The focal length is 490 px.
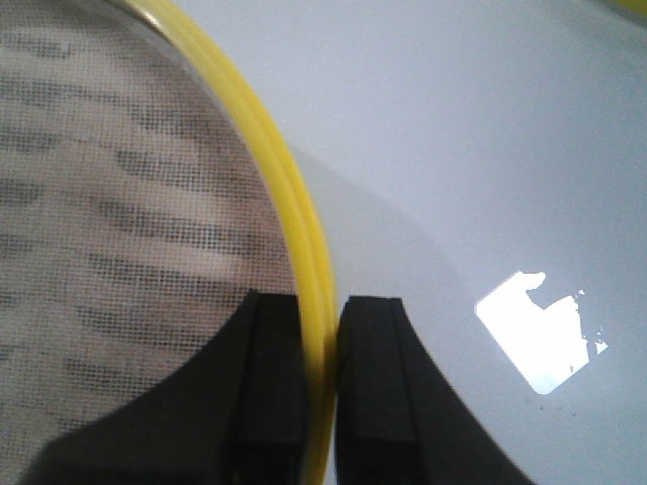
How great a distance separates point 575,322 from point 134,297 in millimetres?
198

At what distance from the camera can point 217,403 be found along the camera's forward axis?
0.073 metres

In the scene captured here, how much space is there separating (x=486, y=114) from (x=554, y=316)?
103 mm

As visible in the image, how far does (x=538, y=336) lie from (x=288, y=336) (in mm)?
179

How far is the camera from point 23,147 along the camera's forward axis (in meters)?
0.152

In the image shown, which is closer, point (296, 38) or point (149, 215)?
point (149, 215)

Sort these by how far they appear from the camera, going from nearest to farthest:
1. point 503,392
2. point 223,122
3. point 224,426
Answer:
point 224,426
point 223,122
point 503,392

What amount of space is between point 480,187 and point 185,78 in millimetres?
155

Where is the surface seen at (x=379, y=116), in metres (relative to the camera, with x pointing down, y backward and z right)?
(-0.051, -0.246, 0.027)

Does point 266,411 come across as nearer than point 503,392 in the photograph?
Yes

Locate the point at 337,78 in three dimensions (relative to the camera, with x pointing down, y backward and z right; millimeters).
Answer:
(-71, -248, 6)

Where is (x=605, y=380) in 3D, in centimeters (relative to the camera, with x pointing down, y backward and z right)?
(7.5, -23.4, 13.1)

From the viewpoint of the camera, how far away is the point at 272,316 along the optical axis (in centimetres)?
10.3

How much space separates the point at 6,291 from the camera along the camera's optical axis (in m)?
0.152

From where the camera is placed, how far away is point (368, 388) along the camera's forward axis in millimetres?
81

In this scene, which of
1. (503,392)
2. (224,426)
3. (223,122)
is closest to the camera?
(224,426)

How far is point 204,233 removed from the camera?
0.147 m

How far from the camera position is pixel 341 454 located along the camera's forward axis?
7.4 centimetres

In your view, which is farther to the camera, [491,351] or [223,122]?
[491,351]

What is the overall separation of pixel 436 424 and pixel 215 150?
100 mm

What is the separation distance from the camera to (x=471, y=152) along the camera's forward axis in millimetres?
245

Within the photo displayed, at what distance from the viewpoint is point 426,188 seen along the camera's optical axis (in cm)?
24.3

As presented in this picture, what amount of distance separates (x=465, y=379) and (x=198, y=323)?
143 millimetres
